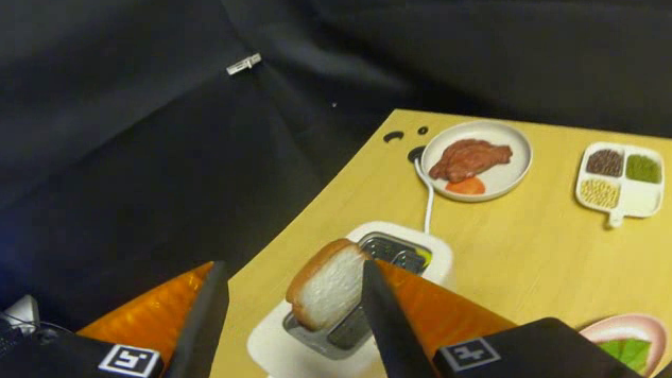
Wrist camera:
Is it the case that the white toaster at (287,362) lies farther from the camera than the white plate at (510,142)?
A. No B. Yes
A
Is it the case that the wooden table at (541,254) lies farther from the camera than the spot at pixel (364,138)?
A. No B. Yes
A
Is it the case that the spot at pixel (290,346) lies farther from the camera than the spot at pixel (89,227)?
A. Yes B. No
B
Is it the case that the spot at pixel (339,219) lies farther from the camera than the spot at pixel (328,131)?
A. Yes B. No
B
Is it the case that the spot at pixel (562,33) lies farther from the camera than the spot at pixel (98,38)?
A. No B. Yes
A
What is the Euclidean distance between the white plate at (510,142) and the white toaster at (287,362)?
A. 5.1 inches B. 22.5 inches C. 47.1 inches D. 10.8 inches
B
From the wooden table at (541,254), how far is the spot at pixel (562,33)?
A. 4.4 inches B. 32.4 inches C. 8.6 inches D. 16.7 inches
D
